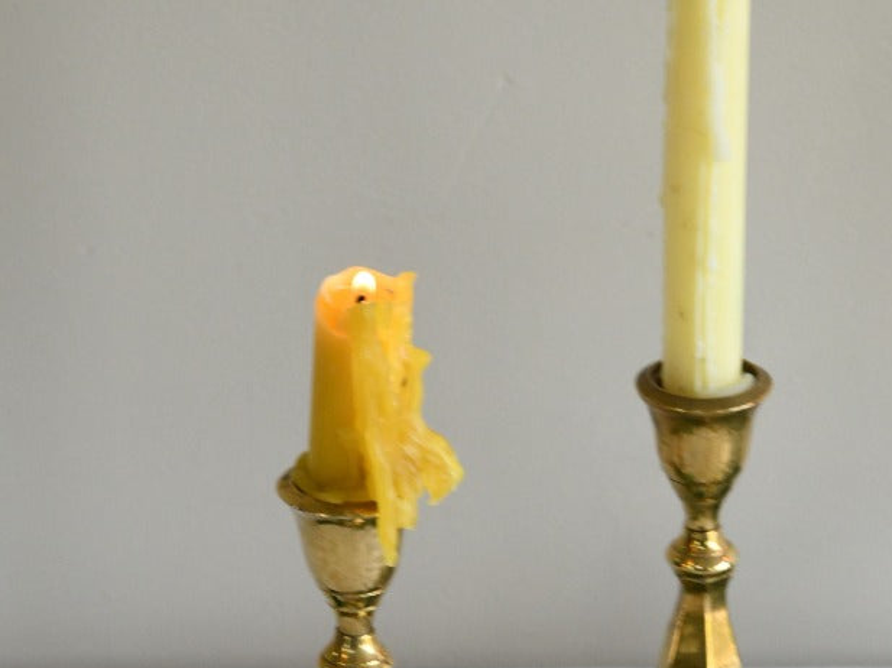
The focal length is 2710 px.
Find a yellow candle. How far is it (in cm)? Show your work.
Location: (372, 405)
Endpoints: (353, 268), (391, 558)
Apparent size = sqrt((391 - 353)^2 + (558 - 268)^2) = 292 px
Actual size: about 7.3 cm
Distance from the camera = focal length * actual size / apparent size = 2710 * 7.3 / 292 = 67.8 cm
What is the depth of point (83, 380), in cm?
97.1
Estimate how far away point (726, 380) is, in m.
0.736
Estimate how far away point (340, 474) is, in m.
0.685
